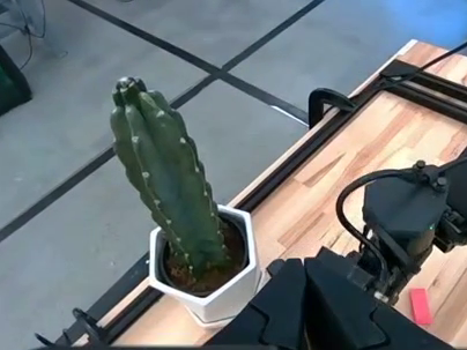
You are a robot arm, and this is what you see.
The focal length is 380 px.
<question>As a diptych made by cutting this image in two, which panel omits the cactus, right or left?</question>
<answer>right</answer>
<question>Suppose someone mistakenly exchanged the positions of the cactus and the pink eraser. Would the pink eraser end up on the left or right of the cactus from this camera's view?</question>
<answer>left</answer>
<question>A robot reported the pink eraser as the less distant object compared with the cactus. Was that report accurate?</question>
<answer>no</answer>
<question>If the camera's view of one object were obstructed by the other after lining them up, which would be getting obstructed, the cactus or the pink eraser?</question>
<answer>the pink eraser</answer>
